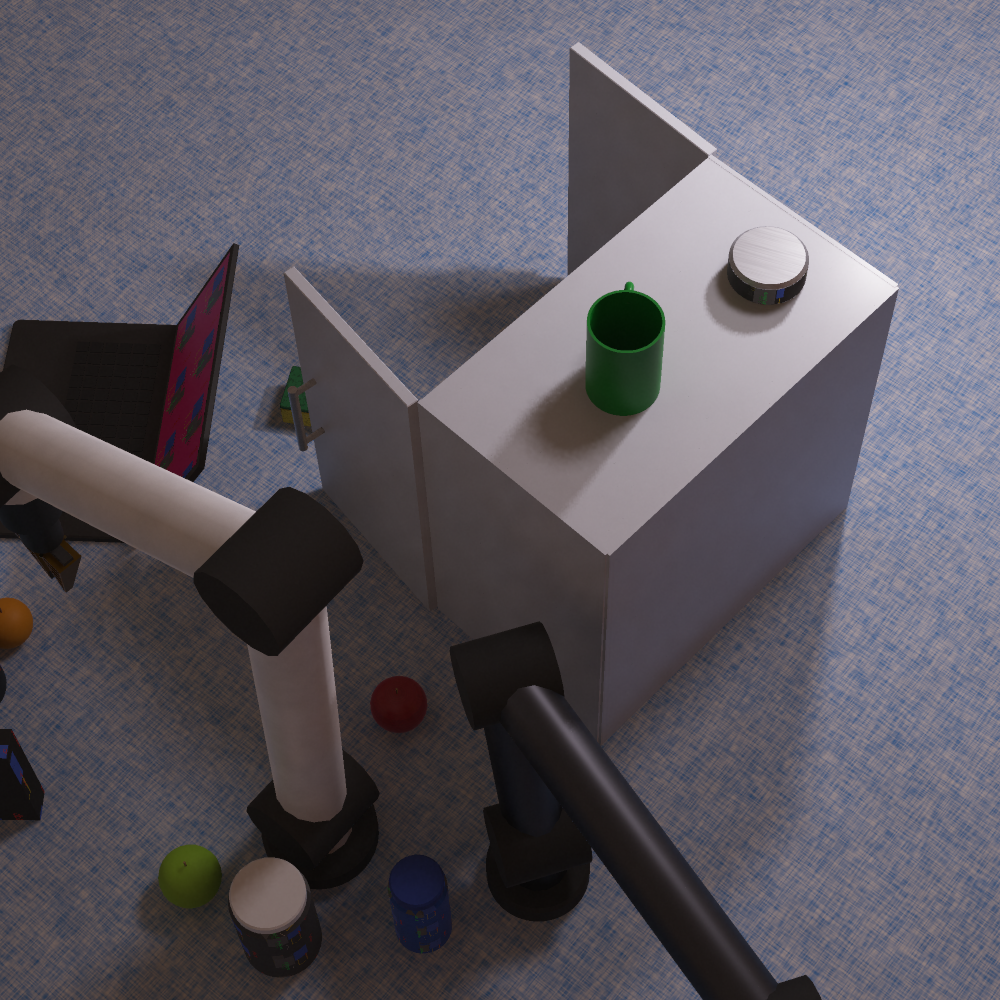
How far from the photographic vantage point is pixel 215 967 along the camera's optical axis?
2.276 meters

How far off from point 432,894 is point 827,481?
69.3 cm

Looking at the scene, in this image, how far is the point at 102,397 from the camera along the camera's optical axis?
2664 millimetres

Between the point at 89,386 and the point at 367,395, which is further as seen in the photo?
the point at 89,386

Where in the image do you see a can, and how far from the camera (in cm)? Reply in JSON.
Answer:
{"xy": [767, 265], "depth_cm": 216.2}

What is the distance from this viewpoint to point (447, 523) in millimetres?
2289

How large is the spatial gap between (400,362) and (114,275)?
42.1cm

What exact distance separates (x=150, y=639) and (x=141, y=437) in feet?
0.945

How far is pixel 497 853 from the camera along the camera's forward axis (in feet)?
7.255

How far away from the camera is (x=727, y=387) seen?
6.968ft

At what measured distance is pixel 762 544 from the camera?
2394mm

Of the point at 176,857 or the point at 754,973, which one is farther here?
the point at 176,857

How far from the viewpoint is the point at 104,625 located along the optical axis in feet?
8.214

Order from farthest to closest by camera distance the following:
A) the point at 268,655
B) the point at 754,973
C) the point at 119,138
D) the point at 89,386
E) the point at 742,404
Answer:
the point at 119,138
the point at 89,386
the point at 742,404
the point at 754,973
the point at 268,655

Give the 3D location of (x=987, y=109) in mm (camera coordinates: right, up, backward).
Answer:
(692, 554, -2906)

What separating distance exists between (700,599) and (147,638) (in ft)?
2.223

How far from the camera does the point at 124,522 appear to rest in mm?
1872

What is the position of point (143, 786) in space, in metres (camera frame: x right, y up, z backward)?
(-0.416, -0.335, -2.391)
